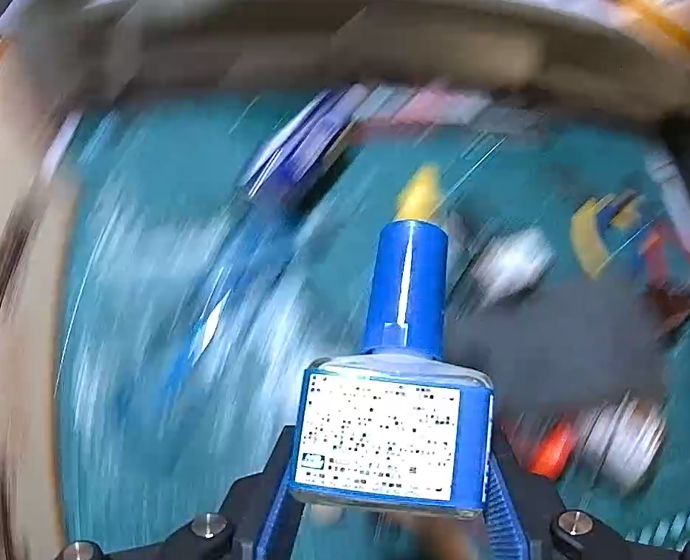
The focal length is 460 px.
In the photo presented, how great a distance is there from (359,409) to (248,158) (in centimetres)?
30.5

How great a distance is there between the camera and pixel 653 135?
0.43 meters

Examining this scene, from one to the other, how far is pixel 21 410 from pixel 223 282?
0.531 feet

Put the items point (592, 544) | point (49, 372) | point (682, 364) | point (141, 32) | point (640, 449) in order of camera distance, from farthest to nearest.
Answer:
1. point (141, 32)
2. point (682, 364)
3. point (49, 372)
4. point (640, 449)
5. point (592, 544)

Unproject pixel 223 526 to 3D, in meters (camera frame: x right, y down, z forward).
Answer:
(-0.023, 0.044, 0.073)

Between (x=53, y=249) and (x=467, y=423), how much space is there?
31.7 cm

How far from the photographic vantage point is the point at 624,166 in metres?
0.40

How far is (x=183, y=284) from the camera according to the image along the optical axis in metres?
0.30

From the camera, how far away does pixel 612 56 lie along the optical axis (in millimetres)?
404

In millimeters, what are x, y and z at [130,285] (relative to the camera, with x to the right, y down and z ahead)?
(-153, 1, 301)

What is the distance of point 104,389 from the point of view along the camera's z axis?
0.27m

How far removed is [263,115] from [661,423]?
39.3 cm

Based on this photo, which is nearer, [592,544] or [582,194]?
[592,544]

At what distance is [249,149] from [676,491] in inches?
17.36

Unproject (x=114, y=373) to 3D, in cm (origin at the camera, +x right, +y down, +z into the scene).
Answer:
(-15.5, 5.8, 27.2)

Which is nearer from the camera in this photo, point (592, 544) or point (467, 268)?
point (592, 544)

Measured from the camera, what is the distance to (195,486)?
24.5 cm

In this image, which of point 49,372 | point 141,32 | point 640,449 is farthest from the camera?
point 141,32

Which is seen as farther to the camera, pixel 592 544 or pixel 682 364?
pixel 682 364

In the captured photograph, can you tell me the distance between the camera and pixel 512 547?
0.228ft

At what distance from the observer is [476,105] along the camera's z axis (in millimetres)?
392

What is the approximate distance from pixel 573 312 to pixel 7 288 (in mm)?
351

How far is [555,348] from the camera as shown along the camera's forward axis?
241 mm
